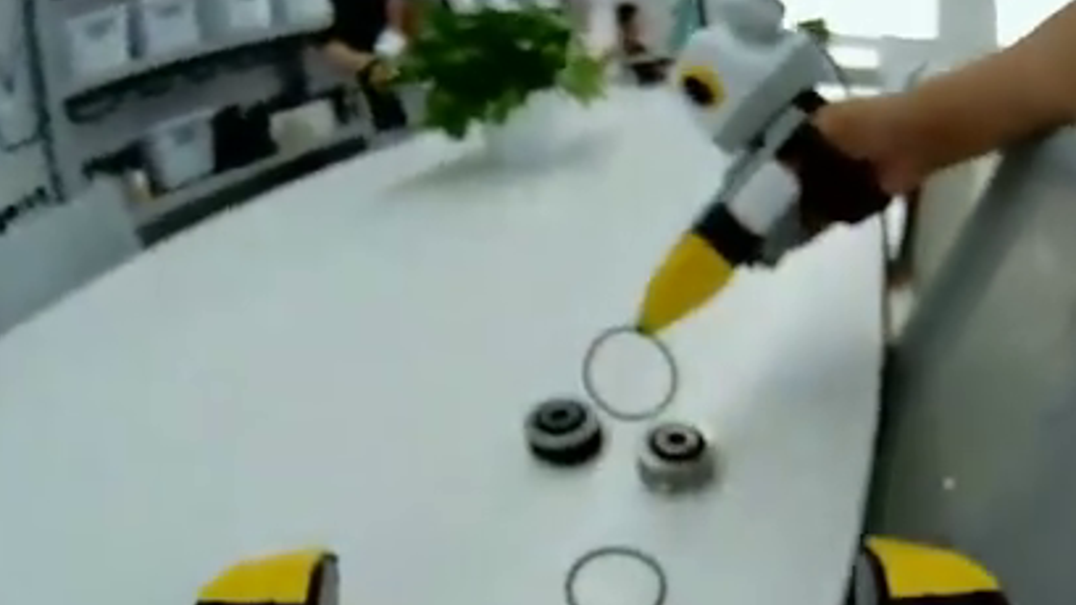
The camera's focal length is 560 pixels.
If the small metal wheel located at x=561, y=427 stays put, does the green plant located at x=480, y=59 need a nudge closer to the camera or farther from the camera to meet it?
closer
Is the small metal wheel narrow enough for the jaws at an opening of 2 centimeters? Answer yes or no.
no
Which direction on screen, down or up, brings the green plant to the small metal wheel?
down
